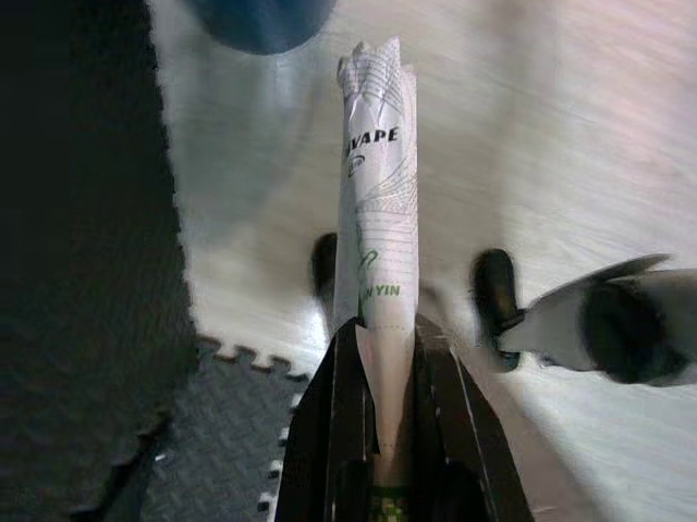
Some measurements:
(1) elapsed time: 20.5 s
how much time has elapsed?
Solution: 20.5 seconds have elapsed.
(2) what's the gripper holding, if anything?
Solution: a rolled white printed paper
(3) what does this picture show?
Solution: a black gripper holds a rolled-up piece of white printed paper above a pale floor, with dark foam mats on the left and what looks like a person standing on the right.
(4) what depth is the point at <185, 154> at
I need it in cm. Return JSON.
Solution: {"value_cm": 65.7}
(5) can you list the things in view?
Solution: gripper jaws, rolled paper, dark foam mats, pale floor, dark shoes, part of a blue object
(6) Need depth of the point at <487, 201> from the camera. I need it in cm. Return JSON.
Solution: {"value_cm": 69.6}
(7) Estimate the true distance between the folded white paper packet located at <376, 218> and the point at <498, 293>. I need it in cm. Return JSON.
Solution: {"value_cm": 58.0}
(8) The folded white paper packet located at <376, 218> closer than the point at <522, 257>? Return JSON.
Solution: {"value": true}
